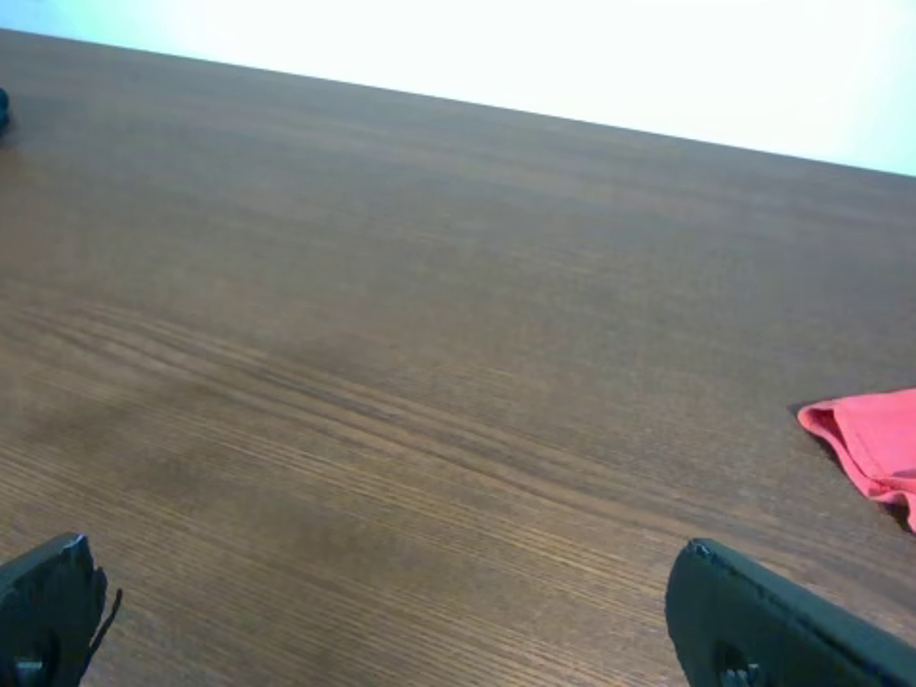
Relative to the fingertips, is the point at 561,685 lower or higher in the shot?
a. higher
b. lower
b.
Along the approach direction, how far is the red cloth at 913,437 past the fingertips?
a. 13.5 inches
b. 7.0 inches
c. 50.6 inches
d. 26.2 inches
b.
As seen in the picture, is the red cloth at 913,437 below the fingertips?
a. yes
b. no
b.
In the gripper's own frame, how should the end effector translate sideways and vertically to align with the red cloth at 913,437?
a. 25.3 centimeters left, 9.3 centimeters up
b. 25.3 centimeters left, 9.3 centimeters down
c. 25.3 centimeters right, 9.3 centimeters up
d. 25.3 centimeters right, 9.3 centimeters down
d.
